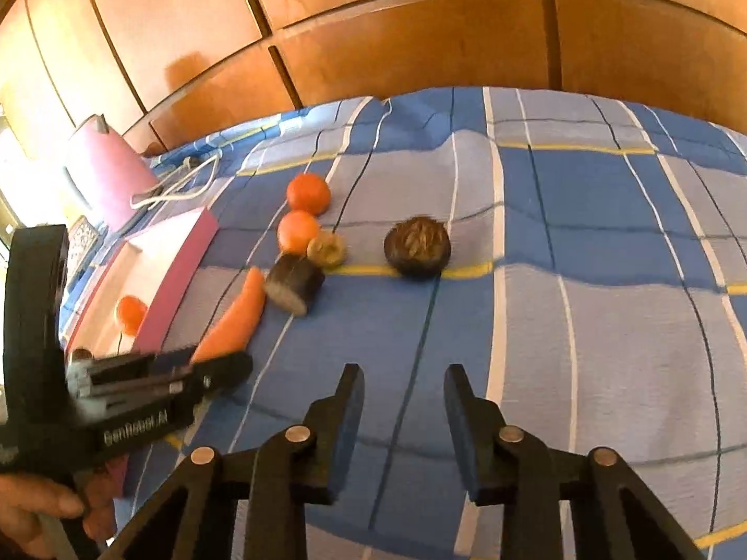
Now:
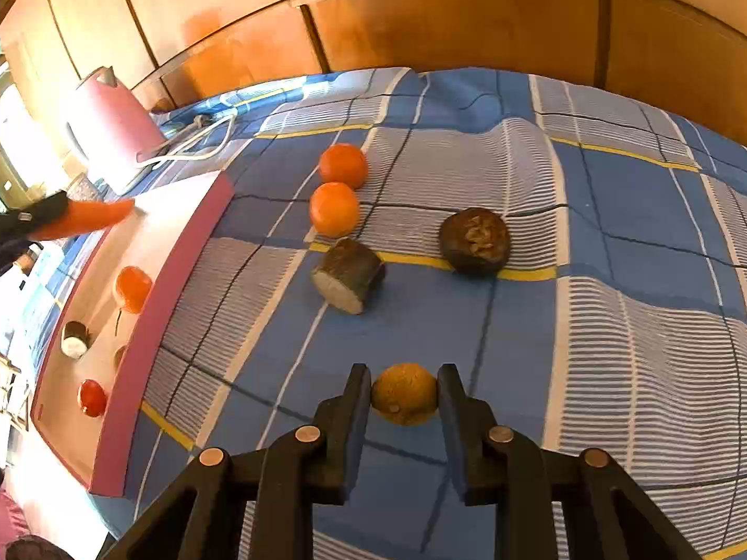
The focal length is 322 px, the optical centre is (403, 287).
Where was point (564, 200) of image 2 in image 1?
[502, 198]
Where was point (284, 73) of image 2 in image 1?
[261, 112]
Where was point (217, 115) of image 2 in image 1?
[204, 156]
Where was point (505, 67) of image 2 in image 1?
[461, 82]
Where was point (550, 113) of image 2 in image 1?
[501, 121]
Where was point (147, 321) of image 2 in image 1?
[142, 341]
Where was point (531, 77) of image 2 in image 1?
[485, 90]
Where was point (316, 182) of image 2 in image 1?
[286, 211]
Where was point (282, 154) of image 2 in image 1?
[260, 188]
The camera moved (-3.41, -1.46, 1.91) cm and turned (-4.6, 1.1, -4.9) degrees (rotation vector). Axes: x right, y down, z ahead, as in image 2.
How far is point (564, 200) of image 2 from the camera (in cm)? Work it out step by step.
Same point in image 1: (502, 198)
Lens distortion: too large to triangulate
Depth by eye ≈ 18.0 cm
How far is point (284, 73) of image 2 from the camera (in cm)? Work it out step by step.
Same point in image 1: (261, 112)
Lens distortion: too large to triangulate
Depth by eye ≈ 40.6 cm
